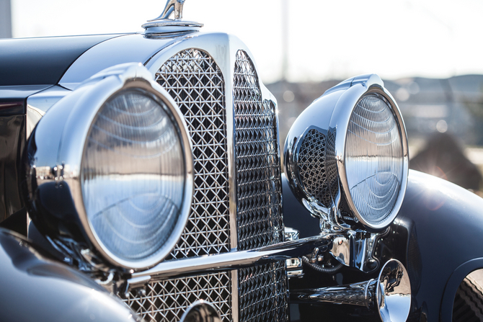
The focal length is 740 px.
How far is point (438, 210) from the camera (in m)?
1.656
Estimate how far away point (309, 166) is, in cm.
144.1
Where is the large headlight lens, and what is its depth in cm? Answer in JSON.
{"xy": [133, 176], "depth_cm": 105.5}
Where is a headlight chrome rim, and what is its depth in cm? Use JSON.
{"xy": [75, 146], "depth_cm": 97.3}
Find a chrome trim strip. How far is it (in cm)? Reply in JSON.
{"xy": [237, 258], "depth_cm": 123.6}
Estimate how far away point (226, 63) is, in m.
1.329
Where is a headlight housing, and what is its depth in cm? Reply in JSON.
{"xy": [112, 168], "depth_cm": 103.3}
